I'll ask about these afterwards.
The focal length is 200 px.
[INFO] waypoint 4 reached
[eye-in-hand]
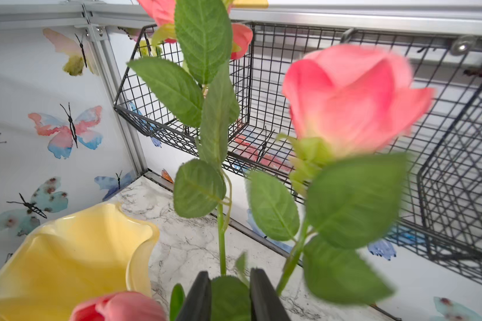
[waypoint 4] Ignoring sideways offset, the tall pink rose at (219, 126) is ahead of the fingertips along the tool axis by 5.9 cm.
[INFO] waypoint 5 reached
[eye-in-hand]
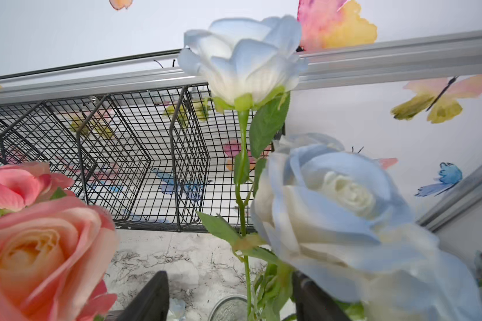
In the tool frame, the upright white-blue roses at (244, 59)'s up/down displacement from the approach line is 9.2 cm up.
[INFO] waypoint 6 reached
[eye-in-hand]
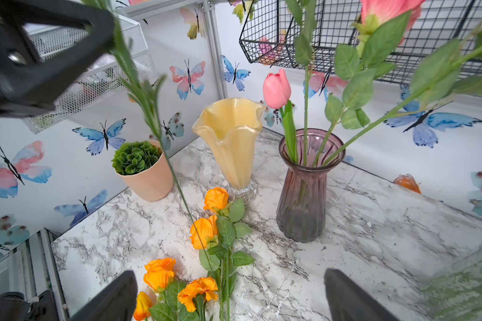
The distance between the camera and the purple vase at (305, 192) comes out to 33.1 cm.
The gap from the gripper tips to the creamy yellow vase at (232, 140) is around 28.4 cm.
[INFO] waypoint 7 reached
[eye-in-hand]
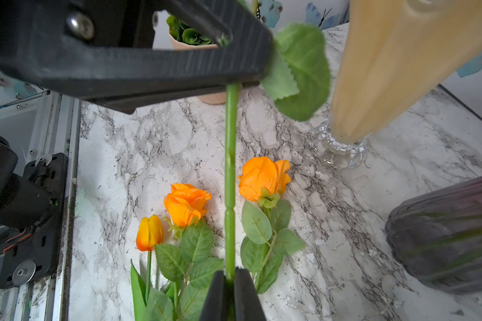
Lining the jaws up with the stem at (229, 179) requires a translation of 0.1 cm right and 4.9 cm up.
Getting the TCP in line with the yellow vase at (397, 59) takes 14.2 cm right and 9.4 cm up.
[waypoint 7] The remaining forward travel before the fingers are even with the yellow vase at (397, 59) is 12.3 cm.
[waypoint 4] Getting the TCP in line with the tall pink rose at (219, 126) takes 0.5 cm left and 5.7 cm up.
